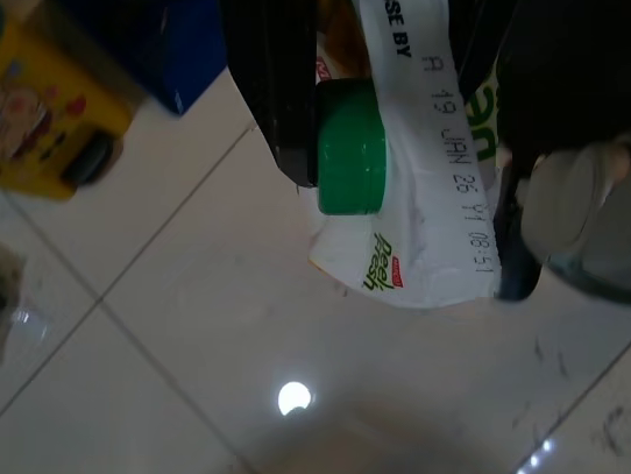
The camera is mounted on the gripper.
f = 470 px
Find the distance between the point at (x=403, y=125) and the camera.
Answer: Around 2.9 in.
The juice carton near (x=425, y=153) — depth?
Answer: Around 3.0 in.
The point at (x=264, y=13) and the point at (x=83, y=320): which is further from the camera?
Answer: The point at (x=83, y=320).
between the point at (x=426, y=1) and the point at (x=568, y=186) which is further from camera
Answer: The point at (x=568, y=186).
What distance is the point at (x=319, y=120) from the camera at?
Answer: Around 3.2 in.
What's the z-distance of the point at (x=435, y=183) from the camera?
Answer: Around 3.0 in.
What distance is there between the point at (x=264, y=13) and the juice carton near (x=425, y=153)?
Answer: Around 1.3 in.
